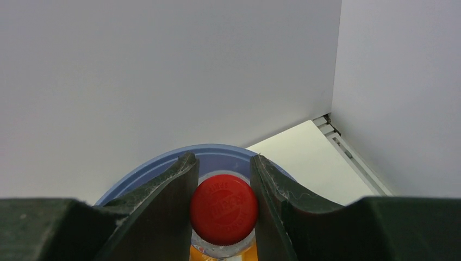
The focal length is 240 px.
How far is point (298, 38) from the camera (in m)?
0.428
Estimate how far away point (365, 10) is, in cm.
36.7
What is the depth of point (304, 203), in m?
0.073
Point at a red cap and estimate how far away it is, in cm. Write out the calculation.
Location: (223, 202)
Endpoints: (223, 174), (223, 245)
Apparent size = 245 - 174 = 71 px
Real size ~ 2.9 cm
Distance from the camera = focal length * real size / apparent size = 240 * 2.9 / 71 = 9.8 cm
